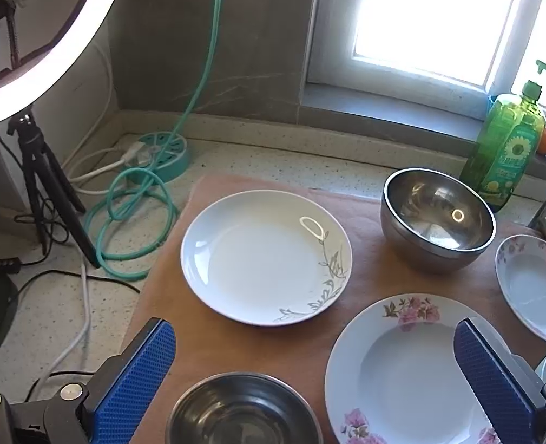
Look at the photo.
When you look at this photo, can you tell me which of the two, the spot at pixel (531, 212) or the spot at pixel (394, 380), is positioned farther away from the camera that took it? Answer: The spot at pixel (531, 212).
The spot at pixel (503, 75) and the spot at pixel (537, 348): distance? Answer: Roughly 535 millimeters.
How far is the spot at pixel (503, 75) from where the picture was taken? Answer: Roughly 510 millimeters.
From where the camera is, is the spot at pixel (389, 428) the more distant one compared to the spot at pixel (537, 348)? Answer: No.
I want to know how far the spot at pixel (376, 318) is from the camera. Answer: Roughly 300 millimeters.
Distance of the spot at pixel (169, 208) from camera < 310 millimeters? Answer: No.
